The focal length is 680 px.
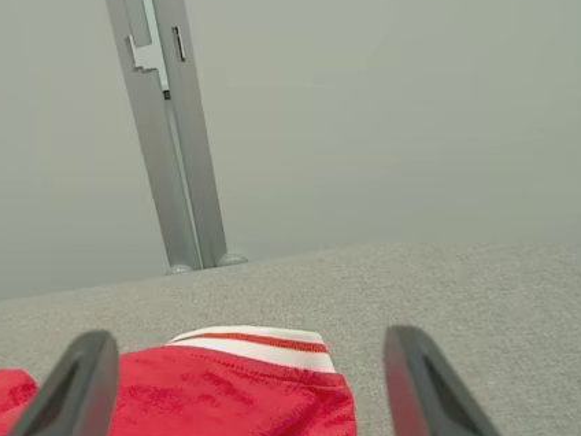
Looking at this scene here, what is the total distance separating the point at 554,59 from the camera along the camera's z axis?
0.782m

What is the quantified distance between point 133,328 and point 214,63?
406 millimetres

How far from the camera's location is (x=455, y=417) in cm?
9.3

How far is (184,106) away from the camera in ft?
2.499

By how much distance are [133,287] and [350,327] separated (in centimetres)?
17.6

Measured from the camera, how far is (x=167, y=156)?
0.775 meters

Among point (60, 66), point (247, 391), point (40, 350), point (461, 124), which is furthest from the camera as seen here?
point (461, 124)

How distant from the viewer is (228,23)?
73.7cm

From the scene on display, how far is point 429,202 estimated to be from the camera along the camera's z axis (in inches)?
32.61

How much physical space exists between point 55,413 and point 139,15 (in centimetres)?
68.6

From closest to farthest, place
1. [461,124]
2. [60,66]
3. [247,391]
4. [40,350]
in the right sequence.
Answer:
[247,391] < [40,350] < [60,66] < [461,124]

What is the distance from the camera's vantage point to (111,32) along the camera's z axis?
2.368 ft

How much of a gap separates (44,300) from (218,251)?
35.1cm

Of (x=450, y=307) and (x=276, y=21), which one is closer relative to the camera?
(x=450, y=307)

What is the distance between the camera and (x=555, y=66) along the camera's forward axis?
78.4 cm

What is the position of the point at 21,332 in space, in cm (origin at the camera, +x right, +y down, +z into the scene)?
(-18.1, 7.7, 43.7)

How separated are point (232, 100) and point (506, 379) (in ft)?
1.667

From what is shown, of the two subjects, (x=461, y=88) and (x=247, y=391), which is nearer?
(x=247, y=391)

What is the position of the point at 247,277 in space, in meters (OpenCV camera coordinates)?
(-0.031, 0.043, 0.481)

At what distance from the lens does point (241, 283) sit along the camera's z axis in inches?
18.57

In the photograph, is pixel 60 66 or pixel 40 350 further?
pixel 60 66

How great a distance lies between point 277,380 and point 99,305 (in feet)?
0.779

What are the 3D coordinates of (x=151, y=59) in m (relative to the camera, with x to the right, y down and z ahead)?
(-0.149, -0.168, 0.736)
